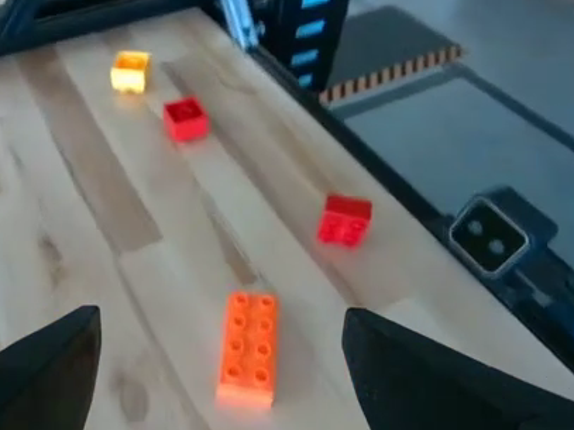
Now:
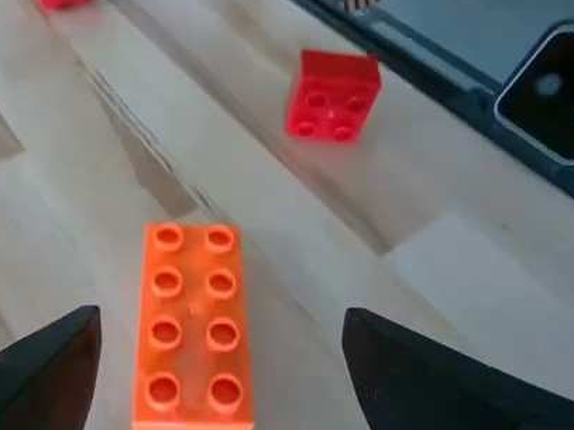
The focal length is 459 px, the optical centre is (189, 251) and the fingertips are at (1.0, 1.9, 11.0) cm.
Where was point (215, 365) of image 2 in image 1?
[257, 363]
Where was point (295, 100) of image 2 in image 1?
[321, 222]
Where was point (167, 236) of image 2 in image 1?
[240, 299]
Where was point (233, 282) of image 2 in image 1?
[270, 325]
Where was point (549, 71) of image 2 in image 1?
[474, 219]
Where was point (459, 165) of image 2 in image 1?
[422, 267]
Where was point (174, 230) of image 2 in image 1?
[243, 297]
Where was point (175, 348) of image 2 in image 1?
[240, 354]
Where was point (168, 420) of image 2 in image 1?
[236, 385]
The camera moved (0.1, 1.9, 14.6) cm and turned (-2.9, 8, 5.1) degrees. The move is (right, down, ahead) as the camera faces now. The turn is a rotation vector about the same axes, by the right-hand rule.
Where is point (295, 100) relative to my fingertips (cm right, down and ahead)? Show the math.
Same point in image 1: (321, 222)
Lens distortion: small
Without the rotation = (321, 222) rotated by (2.9, -8, -5.1) degrees = (250, 191)
Shift in y = 191 - 100 = 91 px
Pixels from centre = 191 - 251 = -60 px
Depth = (focal length · move down - pixels from centre · move ahead) / shift = (459 · 1.9 - (-60) · 14.6) / 91 = (872.1 - (-876)) / 91 = 1748.1 / 91 = 19.2 cm
Right of the camera = (x - centre x) · depth / focal length = (295 - 189) · 19.2 / 459 = 4.4 cm
Down from the camera = (y - centre y) · depth / focal length = (100 - 251) · 19.2 / 459 = -6.3 cm
From the fingertips = (right, down, depth) - fingertips = (4.4, -6.3, 19.2) - (1.0, 1.9, 11.0) = (3.4, -8.2, 8.2) cm
Is that point where the fingertips would close? no
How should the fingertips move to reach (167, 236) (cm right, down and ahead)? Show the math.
Same point in image 1: (240, 299)
Lens distortion: small
Without the rotation = (240, 299) rotated by (2.9, -8, -5.1) degrees = (179, 274)
Shift in y = 274 - 236 = 38 px
Pixels from centre = 274 - 251 = 23 px
Depth = (focal length · move down - pixels from centre · move ahead) / shift = (459 · 1.9 - 23 · 14.6) / 38 = (872.1 - 335.8) / 38 = 536.3 / 38 = 14.1 cm
Right of the camera = (x - centre x) · depth / focal length = (167 - 189) · 14.1 / 459 = -0.7 cm
Down from the camera = (y - centre y) · depth / focal length = (236 - 251) · 14.1 / 459 = -0.5 cm
From the fingertips = (right, down, depth) - fingertips = (-0.7, -0.5, 14.1) - (1.0, 1.9, 11.0) = (-1.7, -2.4, 3.1) cm
Is that point where the fingertips would close? no
